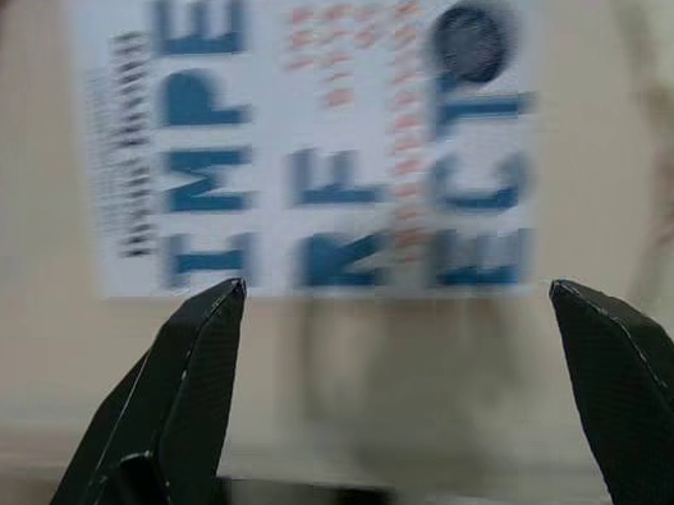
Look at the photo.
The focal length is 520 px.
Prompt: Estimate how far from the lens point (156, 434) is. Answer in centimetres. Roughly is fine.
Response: approximately 7 cm

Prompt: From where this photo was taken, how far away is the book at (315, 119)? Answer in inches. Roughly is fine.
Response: approximately 8 in

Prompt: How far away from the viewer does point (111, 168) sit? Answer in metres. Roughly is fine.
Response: approximately 0.23 m

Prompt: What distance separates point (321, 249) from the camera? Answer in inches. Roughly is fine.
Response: approximately 9 in

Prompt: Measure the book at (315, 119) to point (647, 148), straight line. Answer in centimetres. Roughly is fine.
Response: approximately 13 cm

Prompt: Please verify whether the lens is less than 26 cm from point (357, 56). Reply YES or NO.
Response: YES

